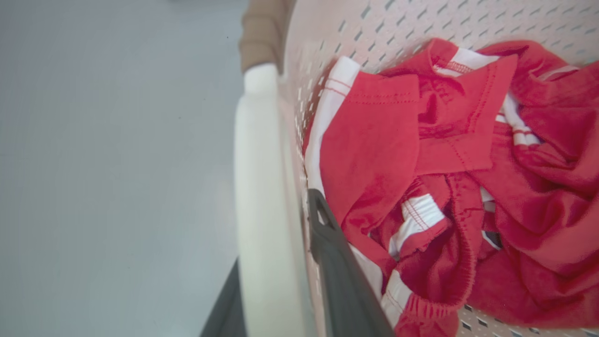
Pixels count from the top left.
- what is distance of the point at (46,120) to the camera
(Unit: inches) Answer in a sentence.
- The distance between the lens and the point at (46,120) is 9.2 inches.
